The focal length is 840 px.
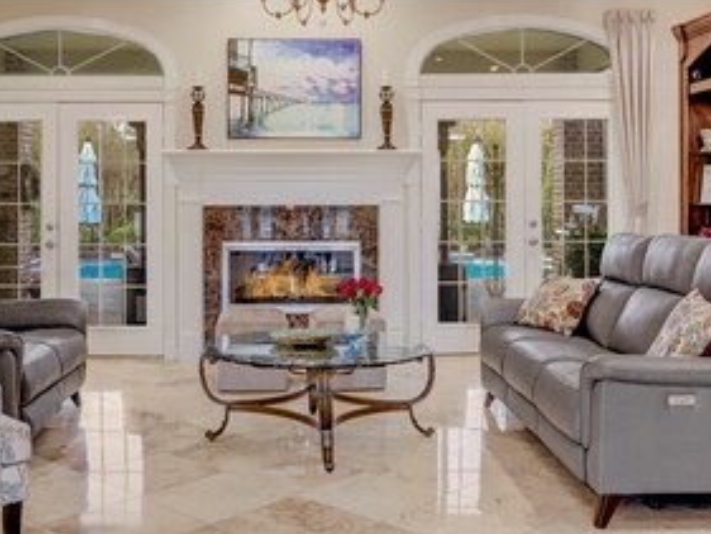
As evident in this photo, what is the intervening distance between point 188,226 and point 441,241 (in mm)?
1971

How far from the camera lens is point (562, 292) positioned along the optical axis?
193 inches

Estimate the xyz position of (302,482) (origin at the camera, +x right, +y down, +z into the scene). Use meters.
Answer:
(-0.24, 0.93, 3.73)

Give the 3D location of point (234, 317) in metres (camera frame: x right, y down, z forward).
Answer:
(-0.84, 0.34, 5.78)

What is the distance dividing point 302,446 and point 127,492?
0.96 metres

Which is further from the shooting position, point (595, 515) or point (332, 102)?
point (332, 102)

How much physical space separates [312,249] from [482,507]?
337 cm

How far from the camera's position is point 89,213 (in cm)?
654

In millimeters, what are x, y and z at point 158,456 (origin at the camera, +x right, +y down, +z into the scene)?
(-951, 901, 4058)

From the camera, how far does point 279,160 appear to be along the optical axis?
6311 mm

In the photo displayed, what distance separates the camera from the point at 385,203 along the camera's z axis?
6460 mm

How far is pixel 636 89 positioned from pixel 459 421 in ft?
10.4

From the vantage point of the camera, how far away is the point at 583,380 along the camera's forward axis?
3284 mm

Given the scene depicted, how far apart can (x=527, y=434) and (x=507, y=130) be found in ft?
9.38

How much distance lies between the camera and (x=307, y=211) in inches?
255

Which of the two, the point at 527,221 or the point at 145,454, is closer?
the point at 145,454

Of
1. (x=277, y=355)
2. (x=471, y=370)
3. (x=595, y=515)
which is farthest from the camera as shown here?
(x=471, y=370)

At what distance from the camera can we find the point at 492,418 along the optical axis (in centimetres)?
479

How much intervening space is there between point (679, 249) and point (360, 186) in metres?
2.69

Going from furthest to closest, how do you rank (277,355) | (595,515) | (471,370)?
(471,370) > (277,355) > (595,515)

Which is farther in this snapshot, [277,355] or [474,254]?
[474,254]

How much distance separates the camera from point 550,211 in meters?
6.66

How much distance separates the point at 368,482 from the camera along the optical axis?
373 cm
